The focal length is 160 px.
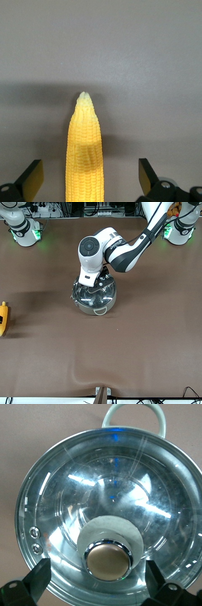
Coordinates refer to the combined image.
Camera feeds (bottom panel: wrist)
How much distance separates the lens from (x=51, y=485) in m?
0.195

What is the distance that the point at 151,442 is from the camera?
0.531 ft

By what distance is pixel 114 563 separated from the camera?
0.131 m

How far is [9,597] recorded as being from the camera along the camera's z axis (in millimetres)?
93

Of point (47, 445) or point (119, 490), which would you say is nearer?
point (119, 490)

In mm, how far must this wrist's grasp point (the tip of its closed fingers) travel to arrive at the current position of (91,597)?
81

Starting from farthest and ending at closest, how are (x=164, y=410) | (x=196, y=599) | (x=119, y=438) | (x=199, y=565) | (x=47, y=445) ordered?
(x=47, y=445) → (x=164, y=410) → (x=199, y=565) → (x=119, y=438) → (x=196, y=599)

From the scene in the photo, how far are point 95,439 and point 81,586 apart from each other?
0.609ft

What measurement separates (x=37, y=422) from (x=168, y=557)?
0.314 meters

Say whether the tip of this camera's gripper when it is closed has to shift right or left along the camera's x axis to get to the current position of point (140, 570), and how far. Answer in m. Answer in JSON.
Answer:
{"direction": "right", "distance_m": 0.053}

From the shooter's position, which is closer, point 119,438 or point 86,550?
point 86,550

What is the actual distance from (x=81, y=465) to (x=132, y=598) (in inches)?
7.16

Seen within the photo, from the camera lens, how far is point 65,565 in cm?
21.4

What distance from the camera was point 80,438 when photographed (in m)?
0.169

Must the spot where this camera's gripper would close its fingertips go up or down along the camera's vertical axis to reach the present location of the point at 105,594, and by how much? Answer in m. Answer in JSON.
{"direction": "down", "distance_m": 0.056}

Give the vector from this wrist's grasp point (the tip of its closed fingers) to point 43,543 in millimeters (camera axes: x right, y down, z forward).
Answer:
(-70, -16, 43)

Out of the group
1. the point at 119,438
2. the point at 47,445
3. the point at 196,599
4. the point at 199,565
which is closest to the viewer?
the point at 196,599

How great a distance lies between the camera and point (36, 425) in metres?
0.305

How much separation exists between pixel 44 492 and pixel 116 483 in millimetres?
86

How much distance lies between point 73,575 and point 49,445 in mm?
234

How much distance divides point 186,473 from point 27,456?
0.934 ft

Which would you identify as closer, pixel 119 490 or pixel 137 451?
pixel 137 451

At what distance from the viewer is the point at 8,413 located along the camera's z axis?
305mm

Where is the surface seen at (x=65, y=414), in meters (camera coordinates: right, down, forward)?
(-0.063, -0.161, 0.295)

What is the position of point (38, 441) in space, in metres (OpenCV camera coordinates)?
(-0.118, -0.119, 0.311)

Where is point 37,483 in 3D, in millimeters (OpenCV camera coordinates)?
(-73, -25, 190)

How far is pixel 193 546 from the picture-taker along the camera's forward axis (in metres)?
0.190
